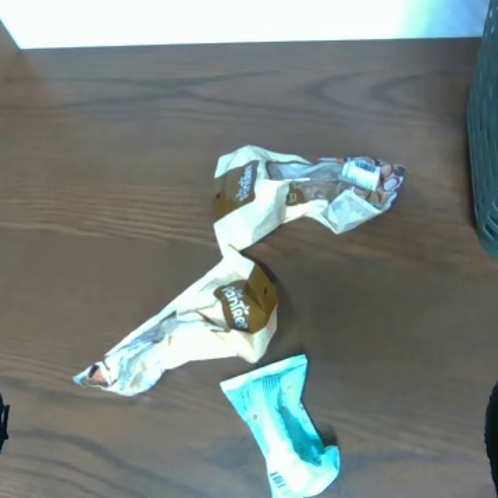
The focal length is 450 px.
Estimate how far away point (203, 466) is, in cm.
42.7
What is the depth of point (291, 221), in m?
0.53
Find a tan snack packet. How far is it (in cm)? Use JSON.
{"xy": [216, 324], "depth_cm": 44.1}
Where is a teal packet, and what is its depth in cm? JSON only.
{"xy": [264, 391], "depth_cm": 40.3}
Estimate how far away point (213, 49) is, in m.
0.69
